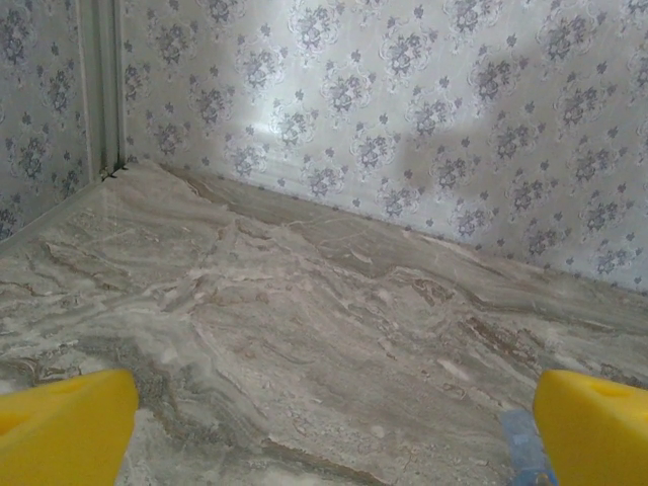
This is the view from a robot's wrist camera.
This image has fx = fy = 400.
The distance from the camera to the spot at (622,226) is 22.8 inches.
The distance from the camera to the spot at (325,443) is 11.5 inches.
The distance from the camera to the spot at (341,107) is 20.9 inches.
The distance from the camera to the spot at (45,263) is 14.4 inches.
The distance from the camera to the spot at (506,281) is 21.6 inches.
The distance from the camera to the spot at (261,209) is 21.4 inches.
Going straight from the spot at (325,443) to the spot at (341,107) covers 16.1 inches.
